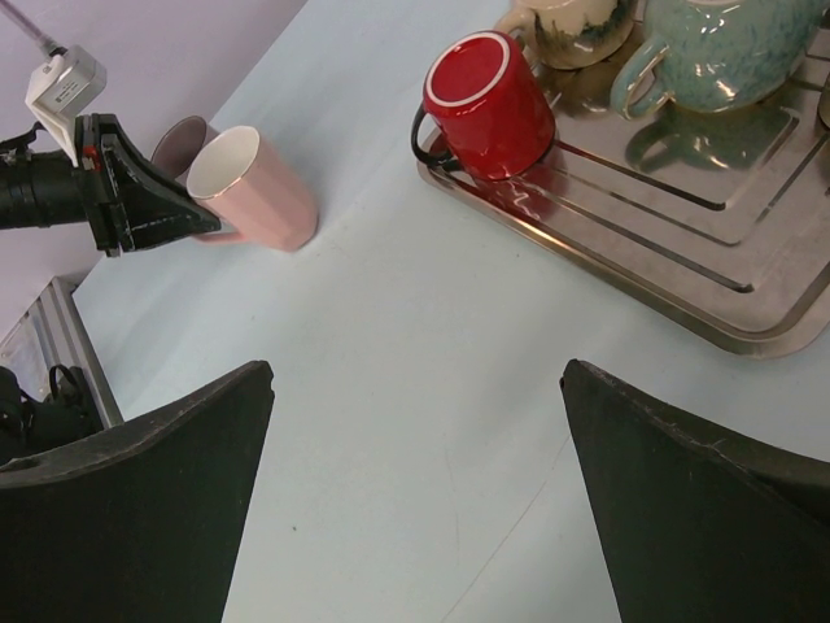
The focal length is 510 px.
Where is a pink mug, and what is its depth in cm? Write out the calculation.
Position in the image: (261, 191)
Edge pixels: (187, 180), (311, 193)
Span in the image = √((311 − 187)² + (193 − 180)²) = 125 px
Actual span ≈ 11.5 cm
Depth = focal length × actual span ÷ span in the image = 510 × 11.5 ÷ 125 = 46.9 cm
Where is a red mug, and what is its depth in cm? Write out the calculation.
Position in the image: (485, 103)
Edge pixels: (472, 176), (507, 35)
Span in the image = √((507 − 472)² + (176 − 35)²) = 145 px
Actual span ≈ 11.2 cm
Depth = focal length × actual span ÷ span in the image = 510 × 11.2 ÷ 145 = 39.4 cm
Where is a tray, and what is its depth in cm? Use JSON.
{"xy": [698, 213], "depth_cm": 34.9}
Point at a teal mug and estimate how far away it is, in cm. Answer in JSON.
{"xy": [719, 55], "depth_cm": 31.5}
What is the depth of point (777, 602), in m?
0.065
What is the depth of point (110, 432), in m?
0.093
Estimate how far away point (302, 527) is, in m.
0.410
